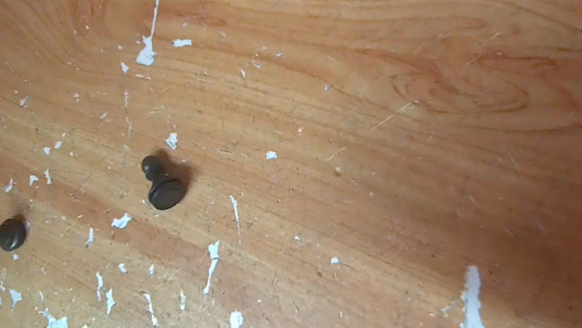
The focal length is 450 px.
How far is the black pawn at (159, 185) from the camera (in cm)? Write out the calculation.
Actual size ≈ 2.3 cm
Opposite edges: (142, 167), (177, 203)
Size in the image = √((177 - 142)² + (203 - 167)²) = 50 px
Depth = focal length · actual size / size in the image = 450 · 2.3 / 50 = 20.7 cm
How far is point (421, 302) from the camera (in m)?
0.161
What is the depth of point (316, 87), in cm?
18.4
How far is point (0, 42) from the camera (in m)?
0.264
